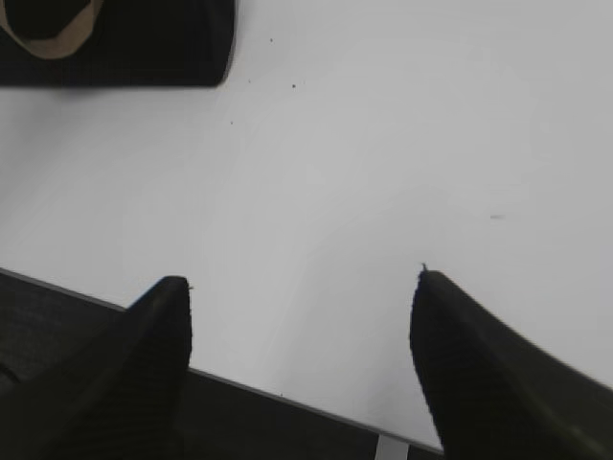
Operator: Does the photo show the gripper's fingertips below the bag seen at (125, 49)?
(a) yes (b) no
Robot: a
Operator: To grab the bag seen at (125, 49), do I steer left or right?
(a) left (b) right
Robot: a
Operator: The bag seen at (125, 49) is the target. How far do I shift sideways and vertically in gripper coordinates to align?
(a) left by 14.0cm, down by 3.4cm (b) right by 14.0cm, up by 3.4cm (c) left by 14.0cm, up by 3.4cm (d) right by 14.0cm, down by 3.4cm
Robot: c
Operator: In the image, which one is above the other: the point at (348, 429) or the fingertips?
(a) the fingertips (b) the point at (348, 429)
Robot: a
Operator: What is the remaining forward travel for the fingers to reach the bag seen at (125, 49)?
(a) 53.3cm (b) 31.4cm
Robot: b
